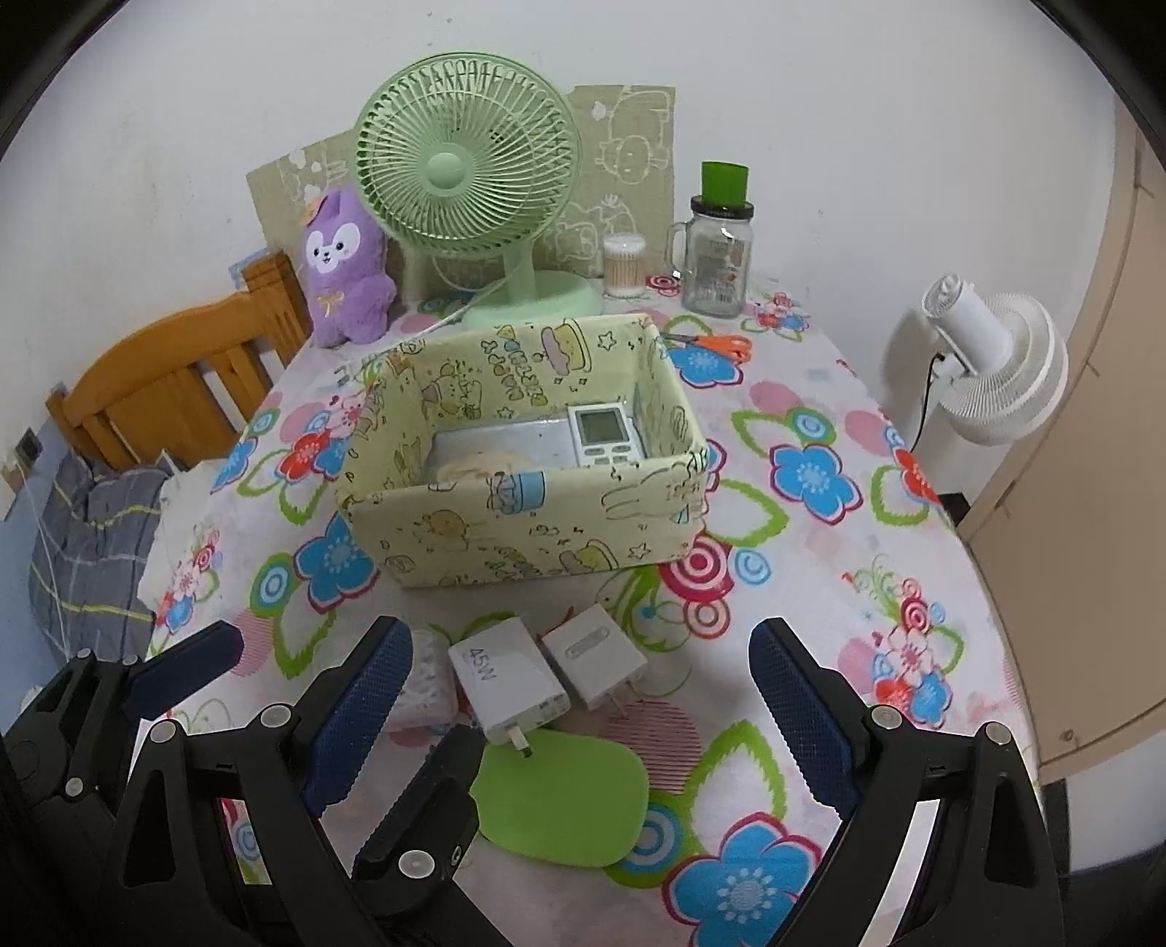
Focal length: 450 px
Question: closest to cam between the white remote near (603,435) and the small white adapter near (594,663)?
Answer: small white adapter

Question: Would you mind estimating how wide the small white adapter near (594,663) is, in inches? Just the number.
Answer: 1.6

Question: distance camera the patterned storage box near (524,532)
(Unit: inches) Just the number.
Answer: 9.2

